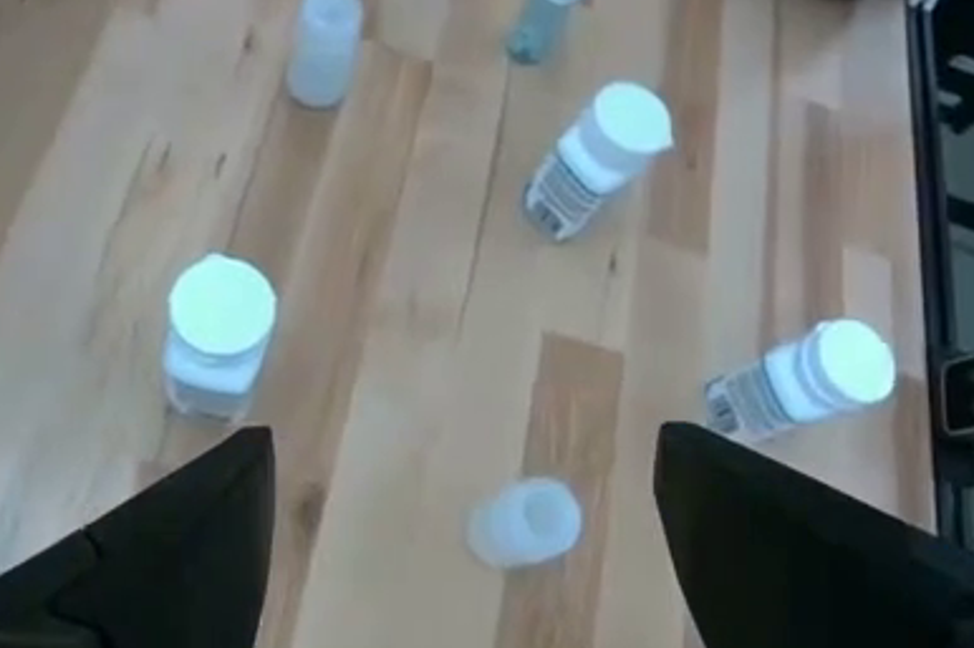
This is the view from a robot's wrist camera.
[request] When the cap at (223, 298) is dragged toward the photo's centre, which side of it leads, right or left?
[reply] right
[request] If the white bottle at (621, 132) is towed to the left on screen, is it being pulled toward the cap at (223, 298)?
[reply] yes
